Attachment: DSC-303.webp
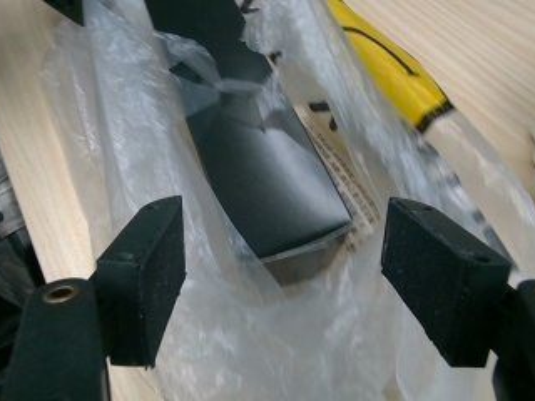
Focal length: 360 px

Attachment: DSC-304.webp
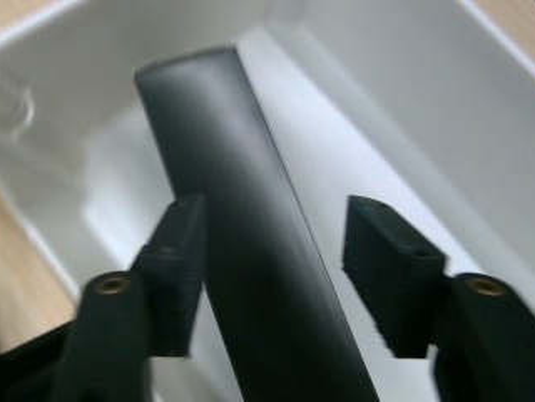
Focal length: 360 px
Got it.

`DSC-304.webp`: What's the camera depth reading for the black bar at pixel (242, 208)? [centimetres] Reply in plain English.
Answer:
The black bar at pixel (242, 208) sits about 13.1 cm away.
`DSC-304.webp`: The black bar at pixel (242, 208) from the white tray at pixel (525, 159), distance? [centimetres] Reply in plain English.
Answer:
Somewhere around 15.4 cm.
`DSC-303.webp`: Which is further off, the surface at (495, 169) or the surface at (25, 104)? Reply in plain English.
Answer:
The surface at (25, 104), it's more distant.
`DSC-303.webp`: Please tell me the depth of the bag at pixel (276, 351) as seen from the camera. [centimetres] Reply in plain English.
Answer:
Roughly 16.1 cm from the viewpoint.
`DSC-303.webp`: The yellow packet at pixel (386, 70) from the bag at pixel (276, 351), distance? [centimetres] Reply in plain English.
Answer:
Approximately 14.4 cm.
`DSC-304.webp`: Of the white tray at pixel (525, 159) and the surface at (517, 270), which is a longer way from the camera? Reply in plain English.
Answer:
I think the surface at (517, 270).
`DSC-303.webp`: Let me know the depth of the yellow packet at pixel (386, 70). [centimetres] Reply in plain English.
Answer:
18.1 cm from the camera.
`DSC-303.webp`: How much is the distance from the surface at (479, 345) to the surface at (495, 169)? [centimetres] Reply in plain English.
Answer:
It's about 11.8 cm.
